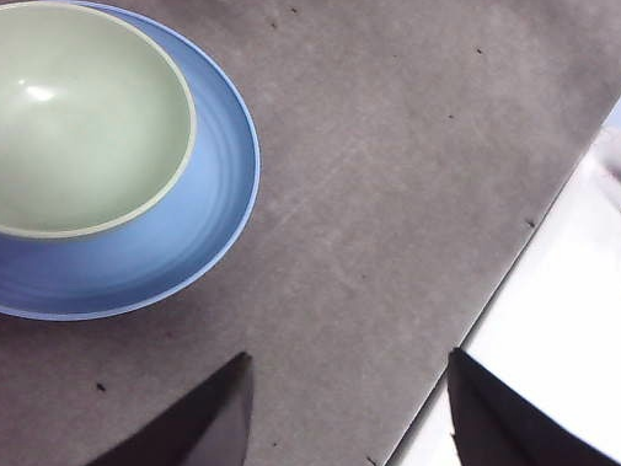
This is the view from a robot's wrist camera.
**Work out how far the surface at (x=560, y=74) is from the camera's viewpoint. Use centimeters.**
Roughly 50.4 centimeters

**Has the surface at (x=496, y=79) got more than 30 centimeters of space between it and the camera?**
Yes

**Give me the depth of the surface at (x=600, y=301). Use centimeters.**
Roughly 42.1 centimeters

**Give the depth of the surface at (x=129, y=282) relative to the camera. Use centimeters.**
Roughly 29.5 centimeters

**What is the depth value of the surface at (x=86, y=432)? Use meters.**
Roughly 0.298 meters

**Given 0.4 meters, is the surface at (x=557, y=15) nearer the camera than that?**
No

